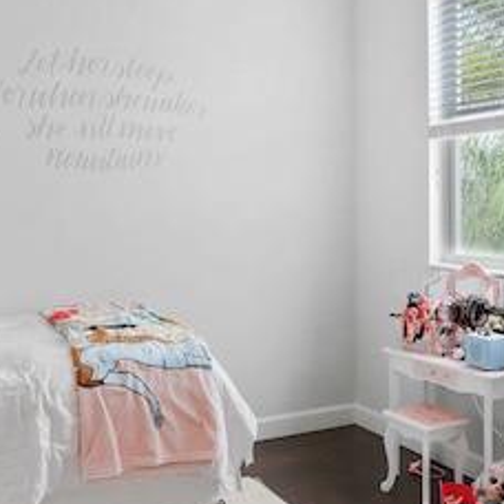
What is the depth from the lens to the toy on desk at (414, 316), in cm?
312.3
